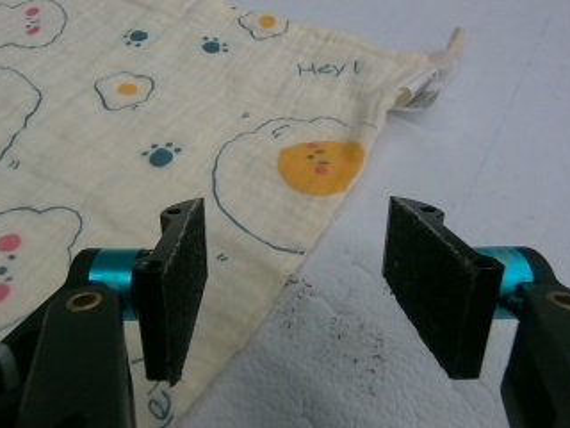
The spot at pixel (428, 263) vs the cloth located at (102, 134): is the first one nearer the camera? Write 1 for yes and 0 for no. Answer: 1
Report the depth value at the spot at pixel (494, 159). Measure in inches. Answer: 7.1 in
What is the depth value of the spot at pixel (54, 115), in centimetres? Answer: 18.2 cm
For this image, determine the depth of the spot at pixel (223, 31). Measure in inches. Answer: 8.9 in
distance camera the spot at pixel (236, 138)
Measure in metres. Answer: 0.180 m
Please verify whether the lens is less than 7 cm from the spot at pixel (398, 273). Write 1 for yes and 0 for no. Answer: 0
